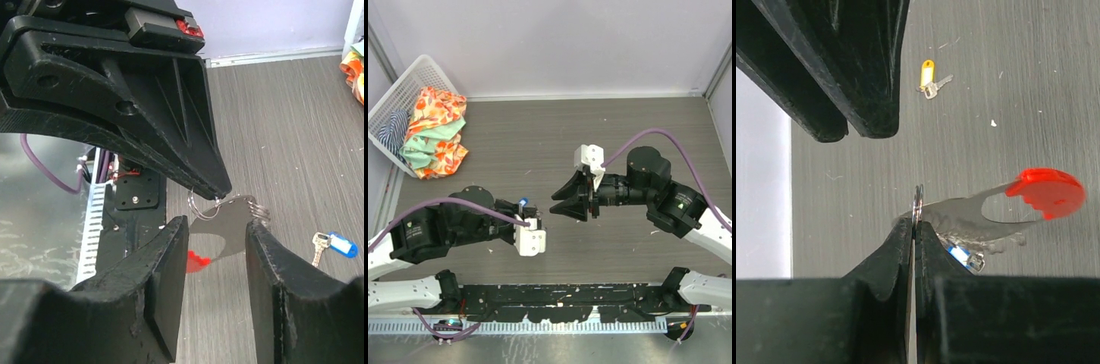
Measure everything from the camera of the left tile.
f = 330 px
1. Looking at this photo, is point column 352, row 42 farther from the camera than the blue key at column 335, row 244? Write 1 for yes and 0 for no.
1
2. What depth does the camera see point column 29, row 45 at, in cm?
11.6 centimetres.
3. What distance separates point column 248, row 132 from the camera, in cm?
58.0 centimetres.
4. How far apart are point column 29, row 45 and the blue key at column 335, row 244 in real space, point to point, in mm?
446 millimetres.
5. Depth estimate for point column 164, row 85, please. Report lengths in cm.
17.5 centimetres.
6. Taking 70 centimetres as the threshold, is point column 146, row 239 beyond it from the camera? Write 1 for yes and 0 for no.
0
